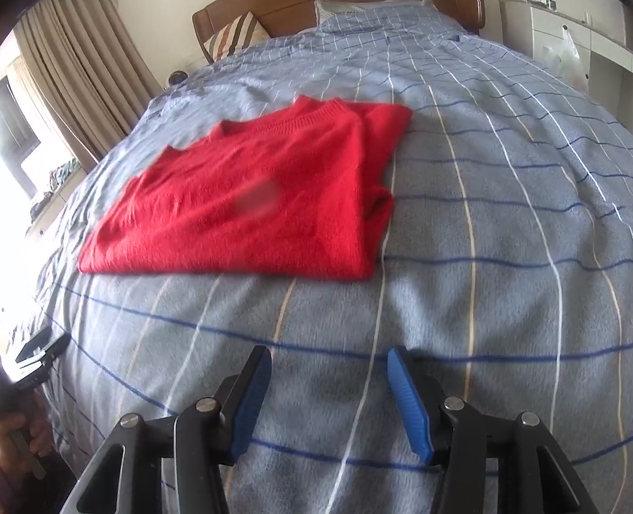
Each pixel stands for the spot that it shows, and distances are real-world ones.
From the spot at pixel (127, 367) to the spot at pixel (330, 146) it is 222 millimeters.
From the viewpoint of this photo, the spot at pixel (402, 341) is 105 millimeters away.
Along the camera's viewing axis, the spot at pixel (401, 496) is 67 millimeters out.
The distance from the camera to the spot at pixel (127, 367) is 141 millimeters.
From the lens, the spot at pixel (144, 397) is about 125 millimeters away.
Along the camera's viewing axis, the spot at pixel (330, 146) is 203 millimeters out.
